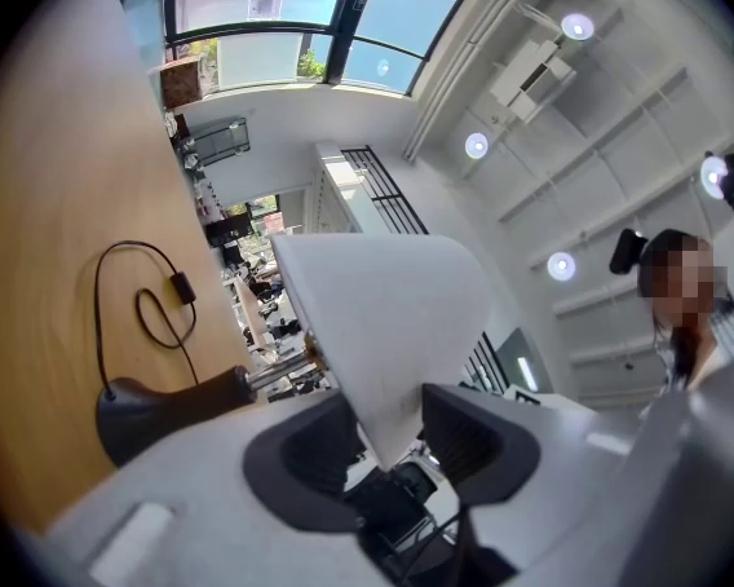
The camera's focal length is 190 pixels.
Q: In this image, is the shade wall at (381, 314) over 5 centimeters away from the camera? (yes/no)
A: yes
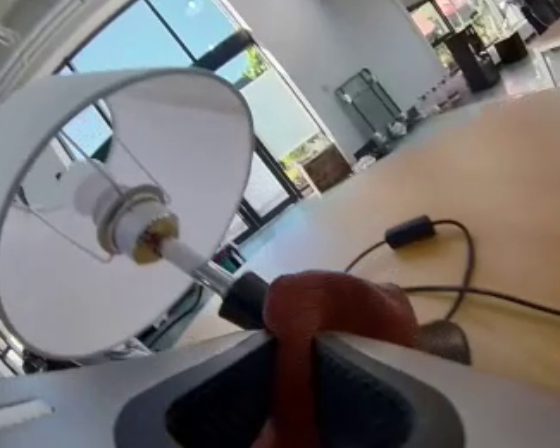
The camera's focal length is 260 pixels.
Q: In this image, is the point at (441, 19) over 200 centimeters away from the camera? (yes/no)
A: yes
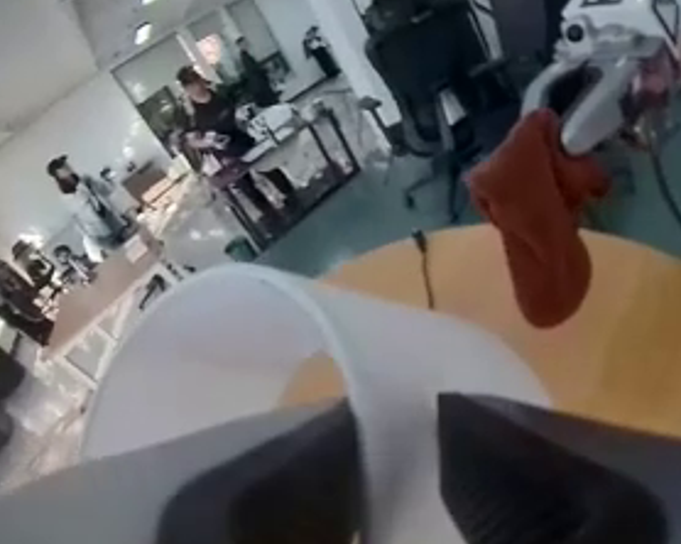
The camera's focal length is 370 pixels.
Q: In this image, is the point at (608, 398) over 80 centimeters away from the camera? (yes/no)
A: no
